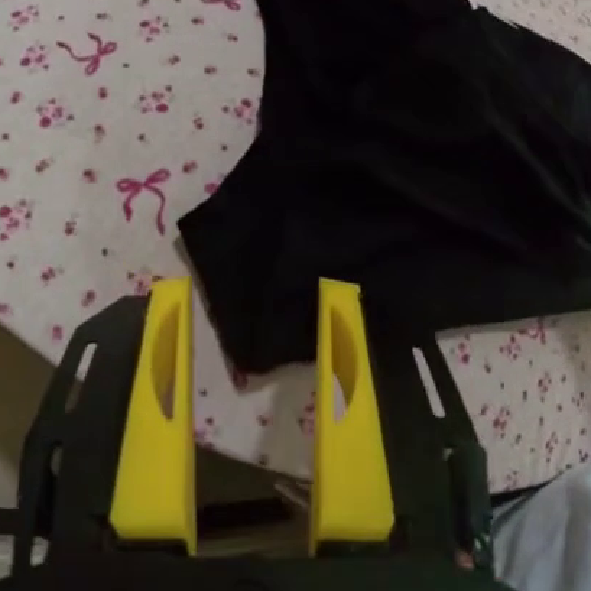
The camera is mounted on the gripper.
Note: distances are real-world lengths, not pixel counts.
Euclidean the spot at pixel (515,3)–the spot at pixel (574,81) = 136 mm
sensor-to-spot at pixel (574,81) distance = 405 mm
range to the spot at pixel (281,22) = 270 mm
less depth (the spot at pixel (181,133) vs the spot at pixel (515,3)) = the spot at pixel (181,133)
